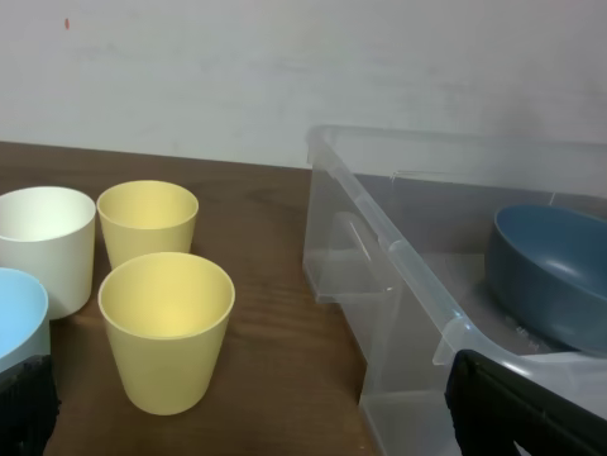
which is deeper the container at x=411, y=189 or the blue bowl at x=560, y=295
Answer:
container
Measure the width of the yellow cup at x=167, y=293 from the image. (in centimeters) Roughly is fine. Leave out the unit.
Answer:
7
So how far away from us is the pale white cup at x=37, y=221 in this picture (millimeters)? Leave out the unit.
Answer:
325
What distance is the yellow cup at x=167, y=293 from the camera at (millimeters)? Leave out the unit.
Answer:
273
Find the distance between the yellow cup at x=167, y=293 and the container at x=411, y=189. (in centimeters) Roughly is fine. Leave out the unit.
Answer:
27
